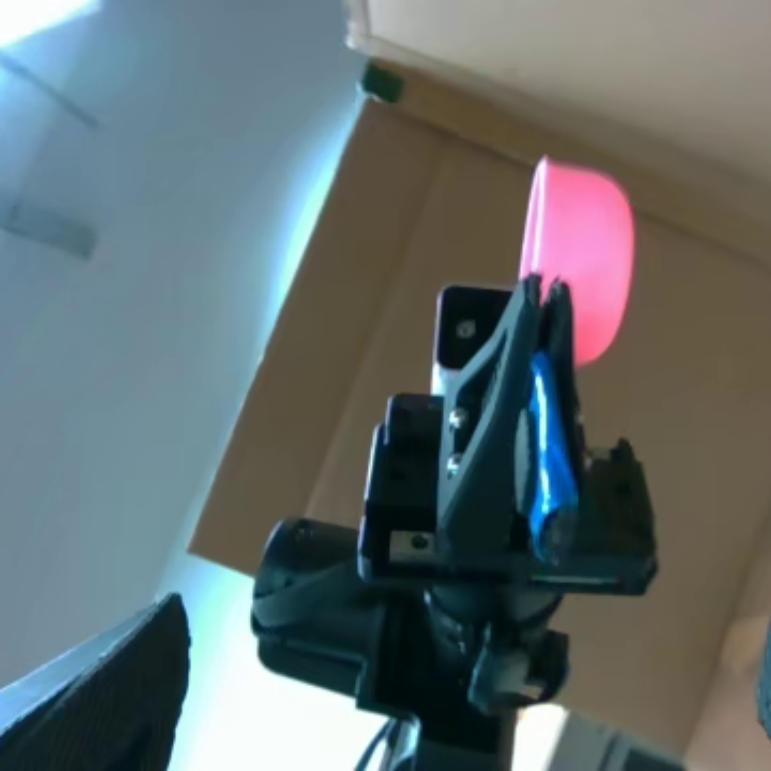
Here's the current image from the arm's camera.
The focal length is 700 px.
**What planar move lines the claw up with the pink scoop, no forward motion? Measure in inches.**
1.1 inches to the right and 1.0 inches up

